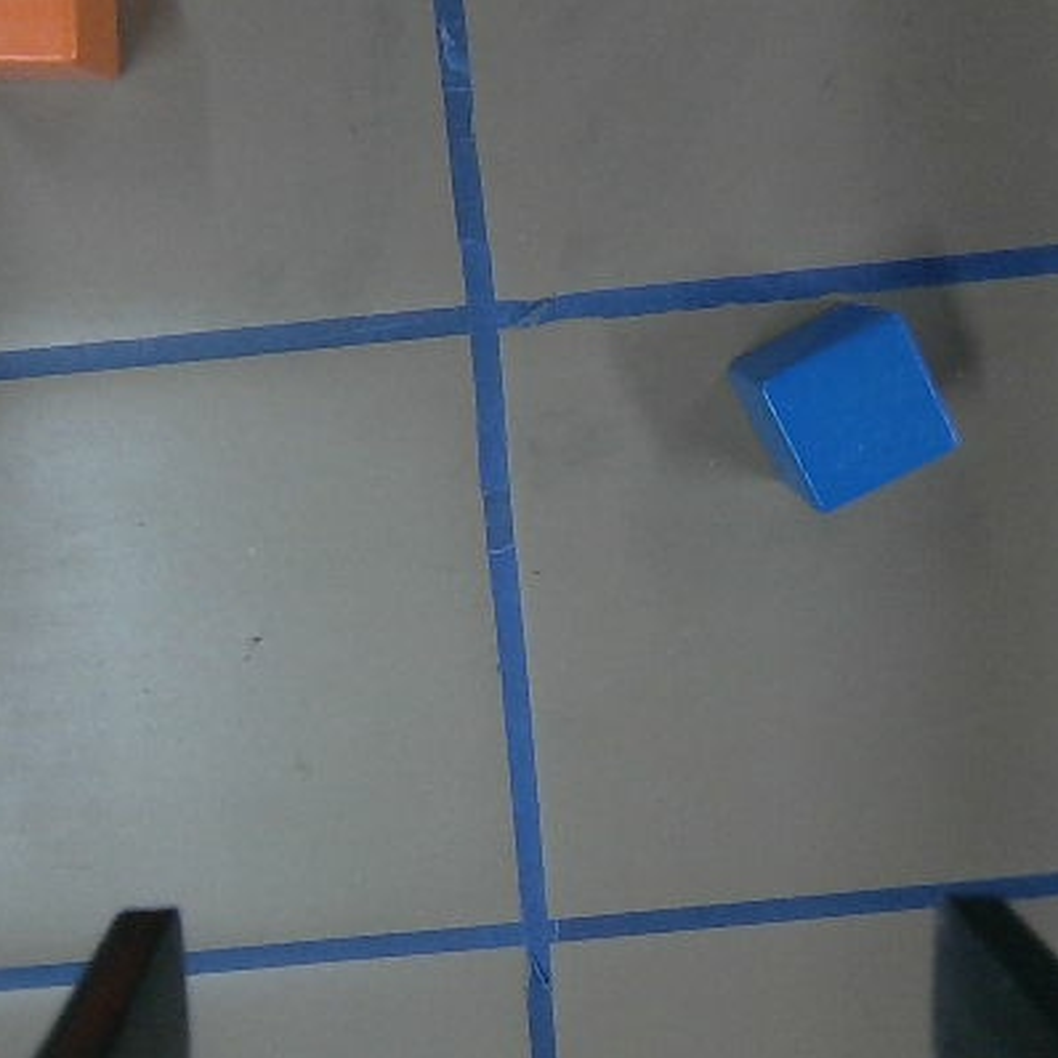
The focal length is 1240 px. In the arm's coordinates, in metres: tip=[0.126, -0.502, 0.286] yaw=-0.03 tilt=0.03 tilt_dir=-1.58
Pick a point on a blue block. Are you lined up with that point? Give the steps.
Blue block: pixel (846, 410)
Going straight down, the gripper lands at: (494, 531)
Gap right in the picture ≈ 0.110 m
Gap up in the picture ≈ 0.046 m
Picture right, in the arm's axes = (cos(yaw), sin(yaw)) = (cos(-0.03), sin(-0.03)) = (1.000, -0.030)
Picture up, in the arm's axes = (-sin(yaw), cos(yaw)) = (0.030, 1.000)
Move = gap right × picture right + gap up × picture up = 0.110 × (1.000, -0.030) + 0.046 × (0.030, 1.000) = (0.111, 0.043) m
Goal = tip + move = (0.126, -0.502) + (0.111, 0.043) = (0.237, -0.459) m
Length of the move = √(0.111² + 0.043²) = 0.119 m
Lined up (within 0.02 m)? 0.119 ≥ 0.02, so no
